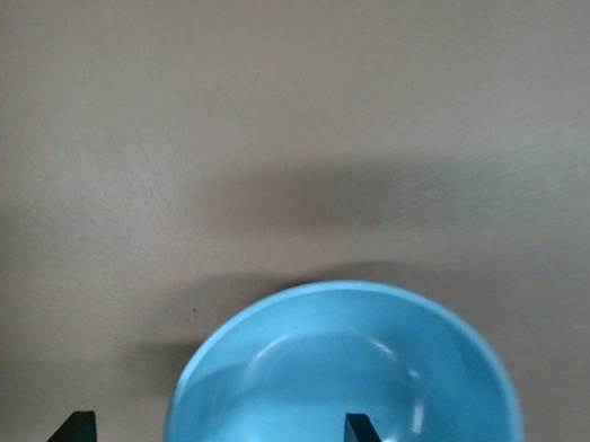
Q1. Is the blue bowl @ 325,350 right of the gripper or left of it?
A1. right

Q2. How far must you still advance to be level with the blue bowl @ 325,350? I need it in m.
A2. 0.037 meters

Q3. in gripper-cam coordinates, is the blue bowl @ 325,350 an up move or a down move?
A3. up

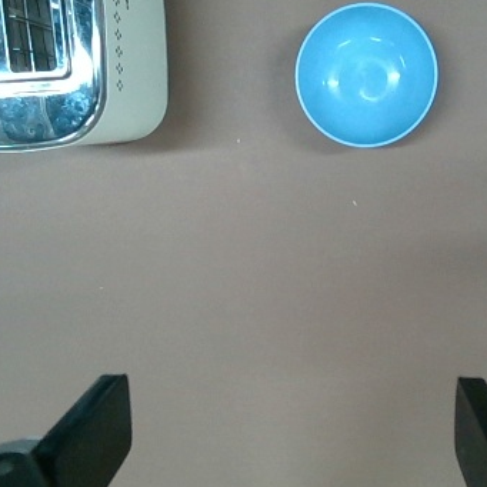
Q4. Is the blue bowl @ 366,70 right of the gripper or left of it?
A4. right

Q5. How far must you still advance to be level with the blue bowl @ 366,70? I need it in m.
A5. 0.409 meters

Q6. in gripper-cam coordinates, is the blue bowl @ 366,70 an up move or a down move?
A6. up

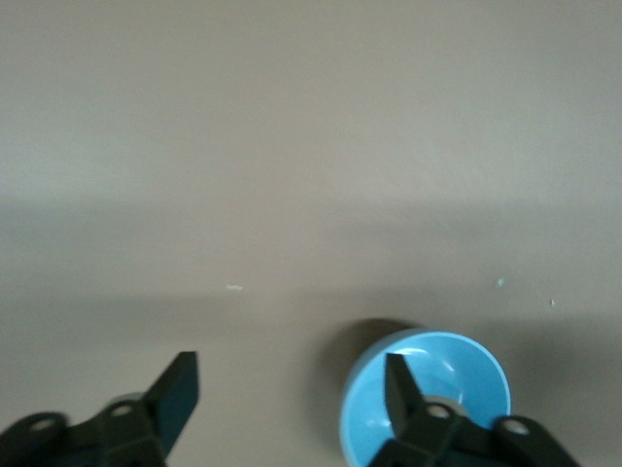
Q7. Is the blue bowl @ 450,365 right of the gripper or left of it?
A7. right

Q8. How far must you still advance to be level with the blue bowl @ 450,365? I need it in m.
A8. 0.140 meters

